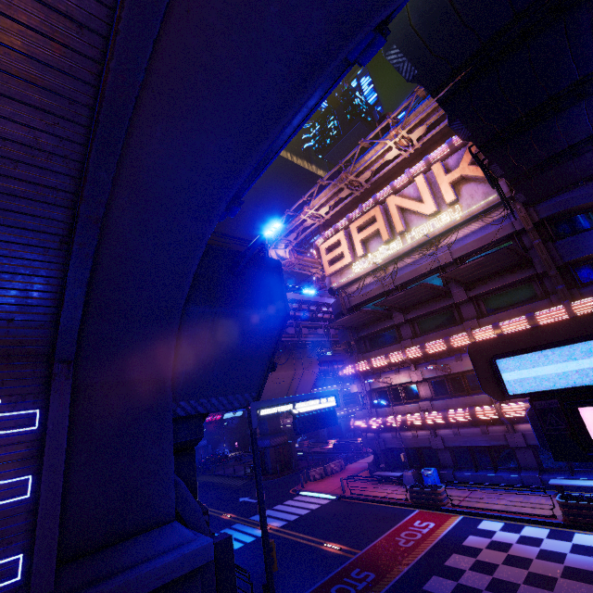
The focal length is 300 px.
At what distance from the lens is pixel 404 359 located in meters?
23.0

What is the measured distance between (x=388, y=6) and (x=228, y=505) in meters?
31.9

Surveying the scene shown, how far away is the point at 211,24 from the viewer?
13.5ft

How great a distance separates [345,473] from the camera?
1126 inches

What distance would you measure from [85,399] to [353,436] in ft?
166

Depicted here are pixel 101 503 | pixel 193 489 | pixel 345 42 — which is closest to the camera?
pixel 345 42

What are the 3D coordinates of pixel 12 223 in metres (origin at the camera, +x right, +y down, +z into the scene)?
(-5.34, -1.37, 5.57)

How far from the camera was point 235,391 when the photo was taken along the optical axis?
13.2 metres

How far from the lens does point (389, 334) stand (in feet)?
84.9

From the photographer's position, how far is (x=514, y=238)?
1941 centimetres

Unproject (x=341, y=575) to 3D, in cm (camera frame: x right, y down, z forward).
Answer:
(191, 1187, 1259)

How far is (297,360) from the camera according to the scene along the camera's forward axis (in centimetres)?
3866

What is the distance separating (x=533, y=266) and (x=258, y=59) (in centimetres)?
2028

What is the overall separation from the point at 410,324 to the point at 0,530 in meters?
23.6

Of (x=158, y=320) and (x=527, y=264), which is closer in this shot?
(x=158, y=320)

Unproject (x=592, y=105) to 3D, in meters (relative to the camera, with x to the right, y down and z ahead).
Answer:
(11.47, -7.41, 11.48)

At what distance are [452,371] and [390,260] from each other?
962cm

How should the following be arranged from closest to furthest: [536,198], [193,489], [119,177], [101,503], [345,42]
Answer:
1. [345,42]
2. [119,177]
3. [101,503]
4. [193,489]
5. [536,198]

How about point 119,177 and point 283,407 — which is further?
point 283,407

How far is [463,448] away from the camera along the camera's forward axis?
20656 mm

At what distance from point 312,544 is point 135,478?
1270 cm

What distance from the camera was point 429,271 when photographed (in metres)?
23.2

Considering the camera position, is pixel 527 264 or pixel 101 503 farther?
pixel 527 264
